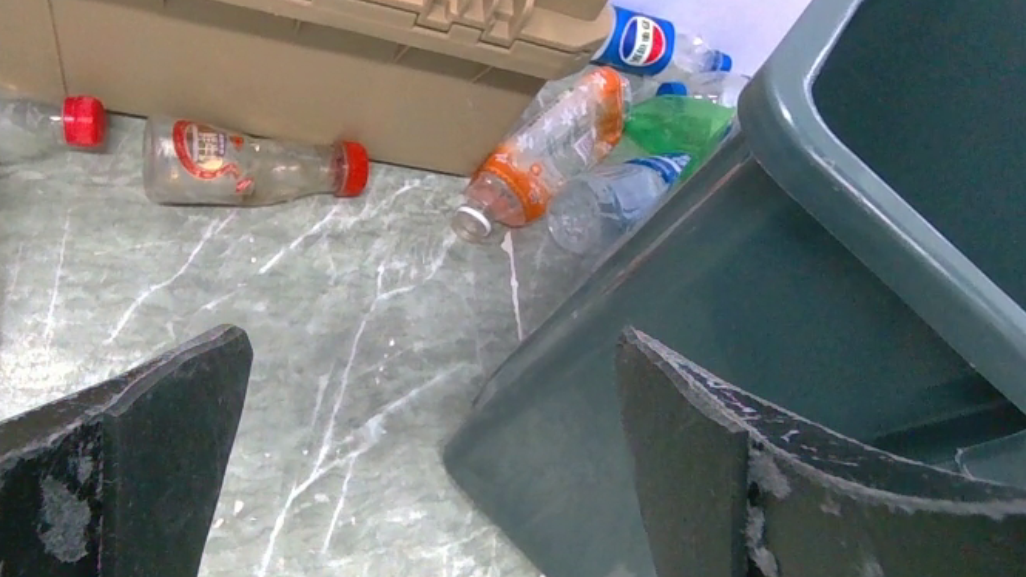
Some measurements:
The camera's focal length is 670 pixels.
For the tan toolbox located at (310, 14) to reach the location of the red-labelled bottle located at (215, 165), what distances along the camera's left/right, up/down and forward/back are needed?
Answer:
Left by 0.073m, then down by 0.075m, then forward by 0.056m
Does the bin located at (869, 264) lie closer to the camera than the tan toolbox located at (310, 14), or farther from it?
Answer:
Closer
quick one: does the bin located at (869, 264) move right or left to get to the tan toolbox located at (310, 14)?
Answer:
Left
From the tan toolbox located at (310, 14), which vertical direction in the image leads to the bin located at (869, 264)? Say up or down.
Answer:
Down
